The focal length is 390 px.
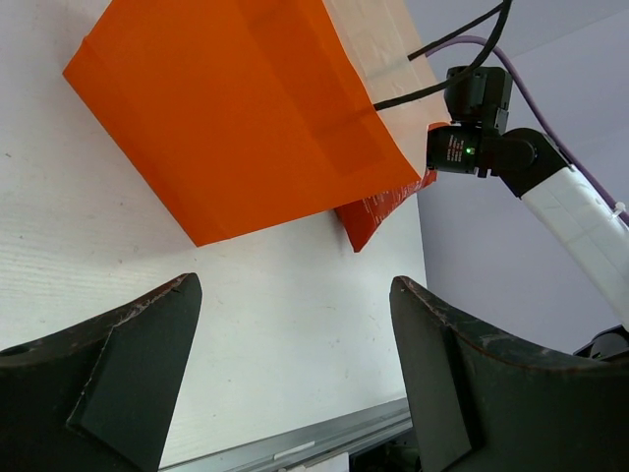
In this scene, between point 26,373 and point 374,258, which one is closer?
point 26,373

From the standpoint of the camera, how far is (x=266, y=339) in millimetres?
477

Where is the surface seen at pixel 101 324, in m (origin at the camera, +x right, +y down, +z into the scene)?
(-0.050, 0.021, 0.093)

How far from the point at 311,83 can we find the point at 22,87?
263 millimetres

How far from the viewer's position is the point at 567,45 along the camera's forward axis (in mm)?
782

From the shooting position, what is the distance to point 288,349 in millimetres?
500

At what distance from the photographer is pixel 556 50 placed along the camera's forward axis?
2.604 ft

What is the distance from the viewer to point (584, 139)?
738 mm

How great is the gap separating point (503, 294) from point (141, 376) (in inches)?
32.60

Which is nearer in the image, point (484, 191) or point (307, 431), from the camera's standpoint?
point (307, 431)

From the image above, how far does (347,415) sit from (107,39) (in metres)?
0.536

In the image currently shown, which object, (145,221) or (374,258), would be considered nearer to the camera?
(145,221)

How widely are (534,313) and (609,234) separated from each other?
418 millimetres

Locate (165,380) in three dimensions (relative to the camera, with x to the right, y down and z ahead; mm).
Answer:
(-43, 42, 116)

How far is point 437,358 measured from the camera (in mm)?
94

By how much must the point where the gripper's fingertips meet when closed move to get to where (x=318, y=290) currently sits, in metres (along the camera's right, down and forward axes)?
(0.023, 0.058, 0.420)

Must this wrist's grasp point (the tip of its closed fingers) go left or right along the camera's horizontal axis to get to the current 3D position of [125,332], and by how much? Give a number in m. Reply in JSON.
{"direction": "left", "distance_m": 0.038}

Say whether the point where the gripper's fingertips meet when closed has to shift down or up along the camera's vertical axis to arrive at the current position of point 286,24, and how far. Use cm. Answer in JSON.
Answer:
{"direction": "up", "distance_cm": 14.0}

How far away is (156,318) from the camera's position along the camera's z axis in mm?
108

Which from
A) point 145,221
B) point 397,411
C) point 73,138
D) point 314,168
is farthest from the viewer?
point 397,411

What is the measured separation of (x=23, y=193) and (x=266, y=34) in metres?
0.239

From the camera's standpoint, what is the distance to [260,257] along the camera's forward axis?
0.496 m

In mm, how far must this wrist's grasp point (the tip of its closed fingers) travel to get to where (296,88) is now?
145

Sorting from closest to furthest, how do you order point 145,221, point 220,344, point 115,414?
point 115,414 < point 145,221 < point 220,344

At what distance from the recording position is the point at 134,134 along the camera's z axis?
353 mm

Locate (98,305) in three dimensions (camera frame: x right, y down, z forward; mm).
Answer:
(-185, 58, 340)

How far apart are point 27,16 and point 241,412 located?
1.433 feet
